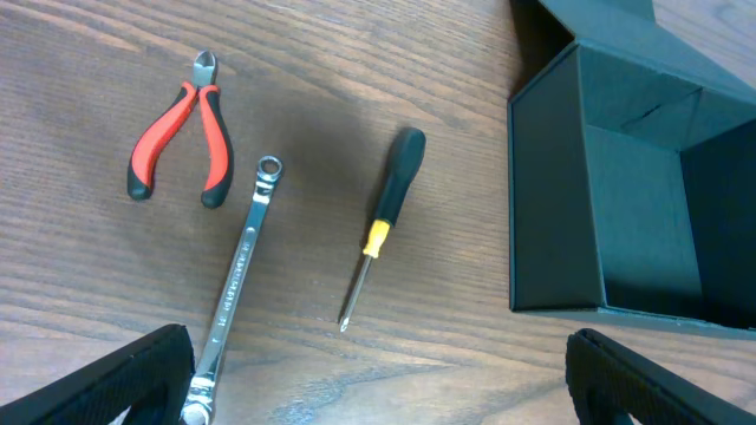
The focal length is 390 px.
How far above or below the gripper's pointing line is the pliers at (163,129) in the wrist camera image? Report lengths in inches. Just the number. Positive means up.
0.6

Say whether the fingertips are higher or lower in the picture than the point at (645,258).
lower

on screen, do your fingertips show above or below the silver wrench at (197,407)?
above

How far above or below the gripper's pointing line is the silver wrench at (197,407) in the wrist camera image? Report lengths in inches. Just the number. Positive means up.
-4.4

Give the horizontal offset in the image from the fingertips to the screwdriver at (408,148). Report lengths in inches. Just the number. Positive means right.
0.8

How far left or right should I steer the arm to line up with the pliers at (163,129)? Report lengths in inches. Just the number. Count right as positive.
-5.2

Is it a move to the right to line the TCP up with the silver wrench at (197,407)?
no

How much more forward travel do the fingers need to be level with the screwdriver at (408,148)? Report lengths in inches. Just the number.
7.6

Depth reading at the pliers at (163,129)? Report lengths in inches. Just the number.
9.2

